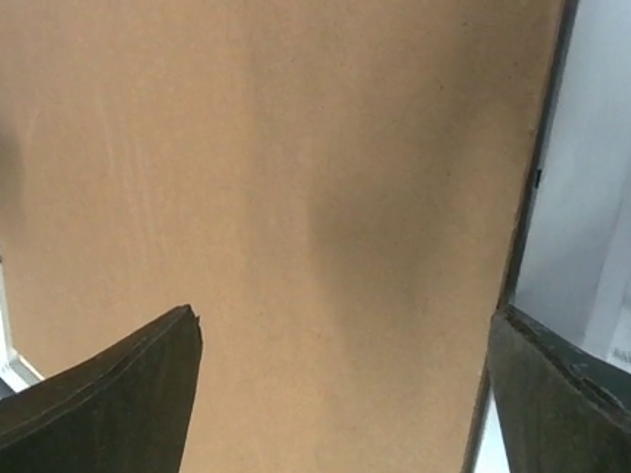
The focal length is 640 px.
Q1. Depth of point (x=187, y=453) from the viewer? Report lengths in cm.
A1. 29.0

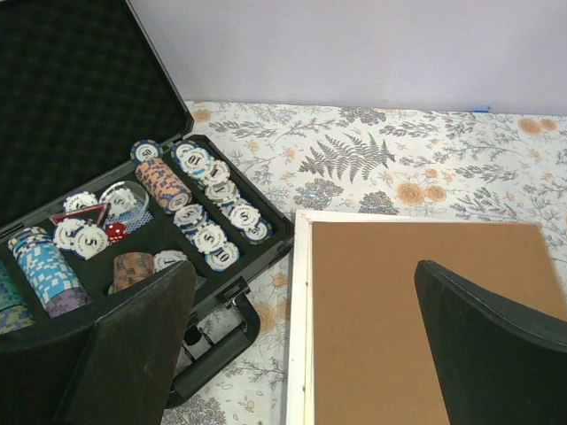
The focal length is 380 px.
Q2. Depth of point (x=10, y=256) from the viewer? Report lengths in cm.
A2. 43.3

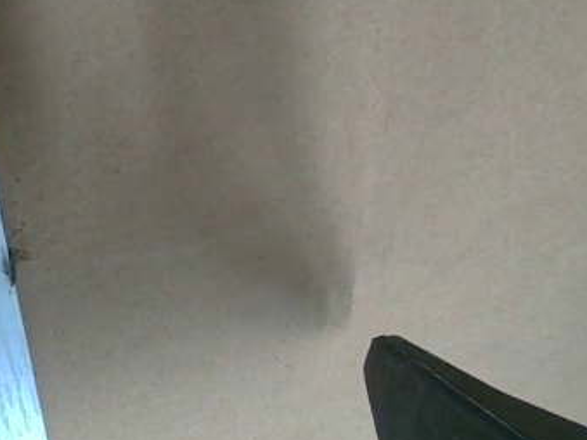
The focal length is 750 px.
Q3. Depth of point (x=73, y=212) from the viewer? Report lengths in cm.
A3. 13.8

